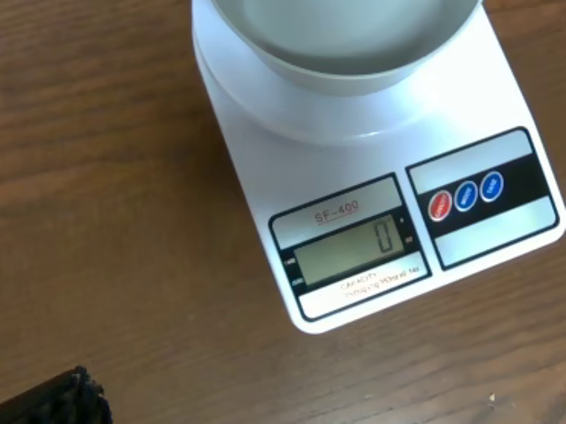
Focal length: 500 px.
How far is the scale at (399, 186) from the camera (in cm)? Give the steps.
Actual size: about 14.9 cm
Edges: (234, 163), (507, 63)
Apparent size = sqrt((507 - 234)^2 + (163 - 63)^2) = 291 px
Depth = focal length * actual size / apparent size = 500 * 14.9 / 291 = 25.6 cm
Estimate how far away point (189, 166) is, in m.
0.264
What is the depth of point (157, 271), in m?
0.255
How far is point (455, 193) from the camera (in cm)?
24.9
